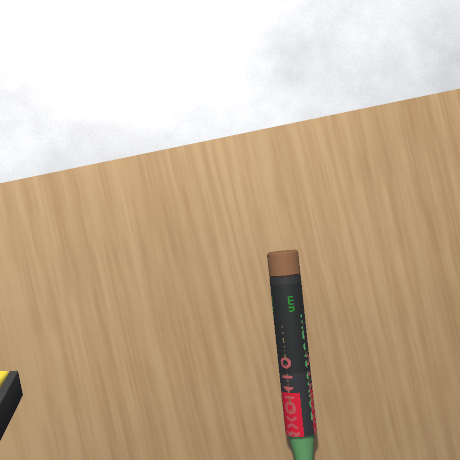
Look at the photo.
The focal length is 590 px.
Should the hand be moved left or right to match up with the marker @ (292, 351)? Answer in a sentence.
Relative to my fingers, the marker @ (292, 351) is on my right.
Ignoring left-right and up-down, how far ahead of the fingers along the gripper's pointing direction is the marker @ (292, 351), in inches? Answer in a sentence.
In the gripper's forward direction, the gap from the tips to the marker @ (292, 351) measures 7.0 inches.
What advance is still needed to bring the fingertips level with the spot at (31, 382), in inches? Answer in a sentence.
Along the gripper's pointing direction, the spot at (31, 382) lies ahead of the fingertips by 6.7 inches.
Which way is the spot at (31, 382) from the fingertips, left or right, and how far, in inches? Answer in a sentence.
The left/right displacement of the spot at (31, 382) relative to the tool tip is 4.6 inches to the left.
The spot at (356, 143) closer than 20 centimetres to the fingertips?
No
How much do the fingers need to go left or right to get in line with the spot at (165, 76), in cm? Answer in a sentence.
For the fingers to line up with the spot at (165, 76), the hand should shift 4.2 centimetres to the left.
